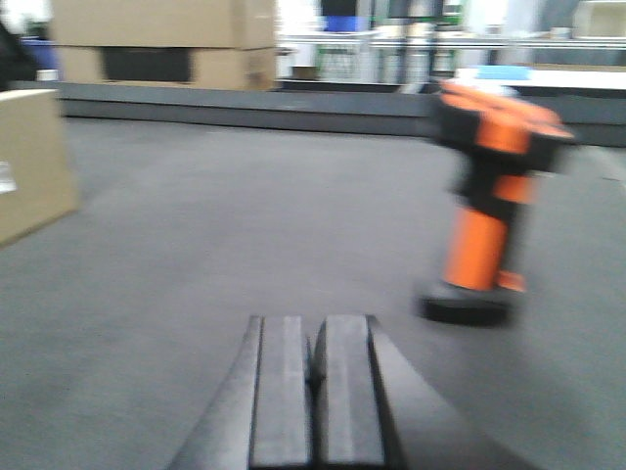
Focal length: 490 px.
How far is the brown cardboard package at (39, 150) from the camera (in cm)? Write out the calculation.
Real span ≈ 16.2 cm
Opposite edges: (39, 90), (39, 227)
Apparent span = 227 - 90 = 137 px
Depth = focal length × real span / apparent span = 490 × 16.2 / 137 = 57.9 cm
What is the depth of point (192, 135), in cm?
102.4
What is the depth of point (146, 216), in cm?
62.3
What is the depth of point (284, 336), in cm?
10.4
